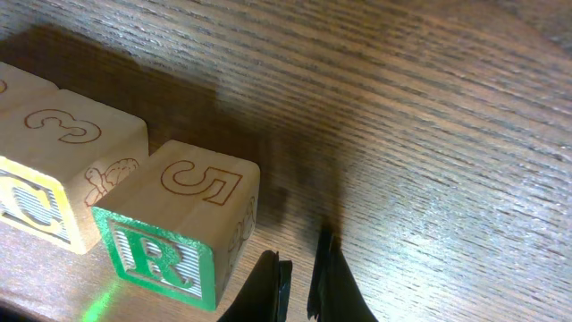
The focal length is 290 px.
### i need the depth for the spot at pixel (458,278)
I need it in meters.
0.088m.

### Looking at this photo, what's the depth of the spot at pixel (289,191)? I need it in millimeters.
Close to 87mm.

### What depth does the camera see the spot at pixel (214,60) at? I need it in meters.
The camera is 0.070m from the spot at pixel (214,60).

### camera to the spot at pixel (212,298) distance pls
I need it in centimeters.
7.3cm or so.

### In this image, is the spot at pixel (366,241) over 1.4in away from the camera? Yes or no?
Yes

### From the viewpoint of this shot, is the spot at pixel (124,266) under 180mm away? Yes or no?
Yes

